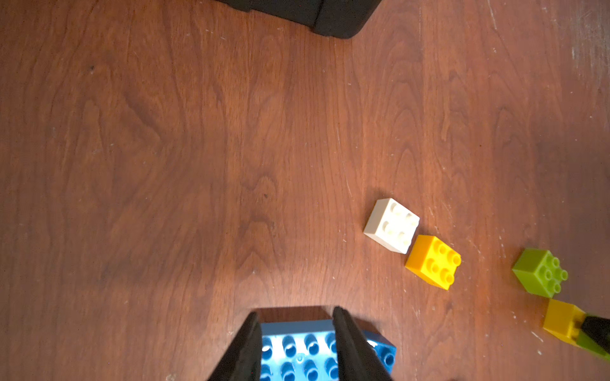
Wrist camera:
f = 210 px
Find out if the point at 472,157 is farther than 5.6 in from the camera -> yes
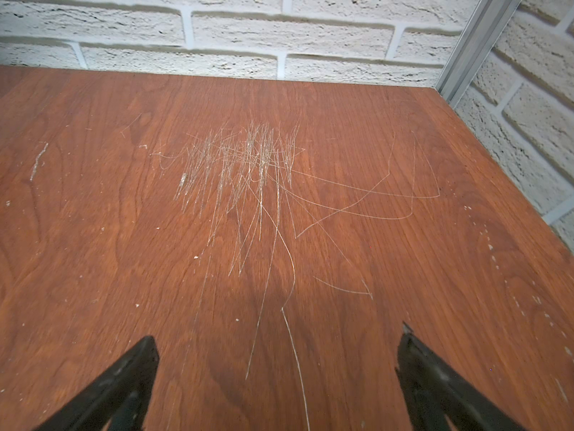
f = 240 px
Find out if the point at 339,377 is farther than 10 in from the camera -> no
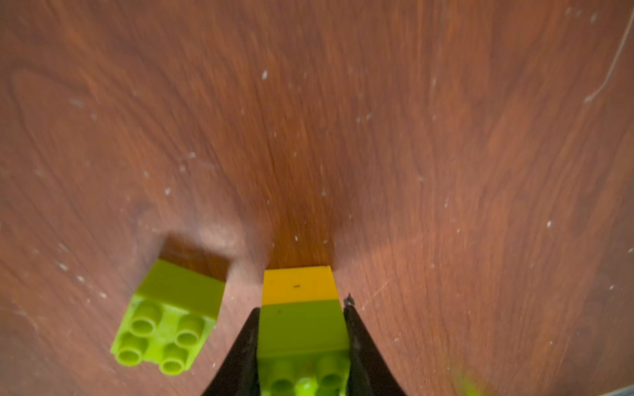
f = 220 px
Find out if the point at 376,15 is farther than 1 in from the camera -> yes
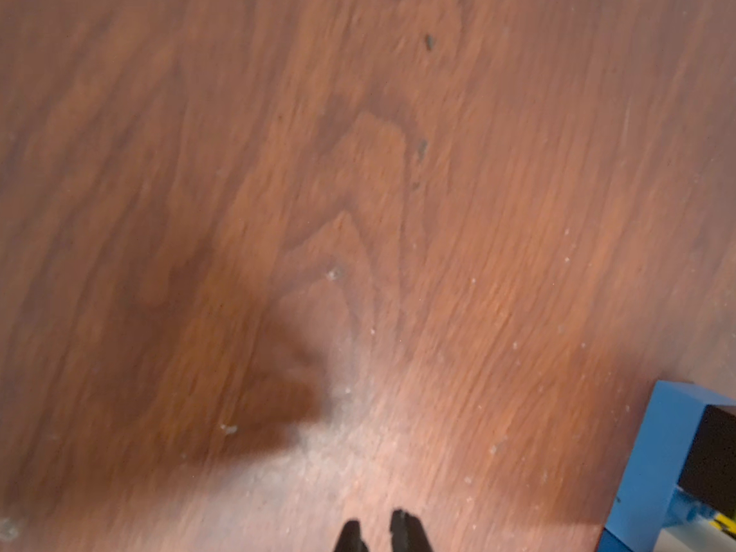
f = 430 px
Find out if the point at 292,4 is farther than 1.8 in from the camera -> yes
